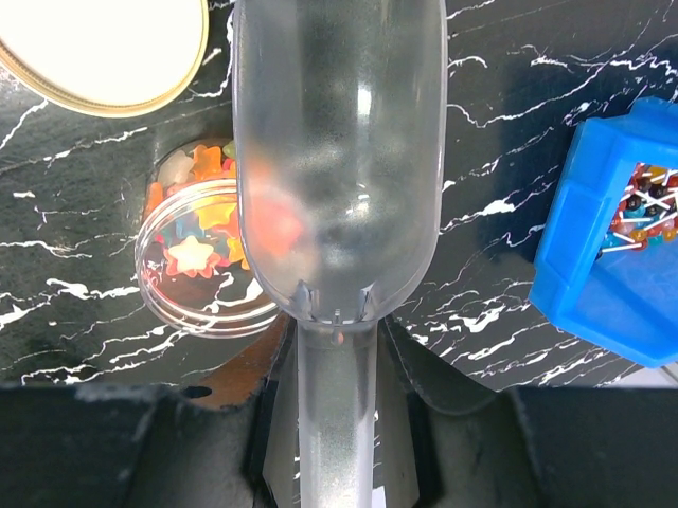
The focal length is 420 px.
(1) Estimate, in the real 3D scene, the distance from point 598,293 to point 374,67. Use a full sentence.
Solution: The estimated distance from point 374,67 to point 598,293 is 31.2 cm.
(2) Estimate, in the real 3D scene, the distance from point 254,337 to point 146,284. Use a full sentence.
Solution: The estimated distance from point 146,284 to point 254,337 is 12.8 cm.
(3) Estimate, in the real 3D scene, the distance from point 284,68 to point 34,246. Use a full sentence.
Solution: The estimated distance from point 34,246 to point 284,68 is 19.2 cm.
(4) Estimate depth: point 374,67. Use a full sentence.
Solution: The camera is separated from point 374,67 by 10.2 cm.
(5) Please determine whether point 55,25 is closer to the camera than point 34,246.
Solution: yep
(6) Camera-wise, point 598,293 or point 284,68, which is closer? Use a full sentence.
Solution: Out of point 598,293 and point 284,68, closest to the camera is point 284,68.
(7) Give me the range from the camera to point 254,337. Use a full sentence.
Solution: From the lens, point 254,337 is about 30.7 cm away.
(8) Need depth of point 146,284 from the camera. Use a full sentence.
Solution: The camera's distance to point 146,284 comes out to 19.0 cm.
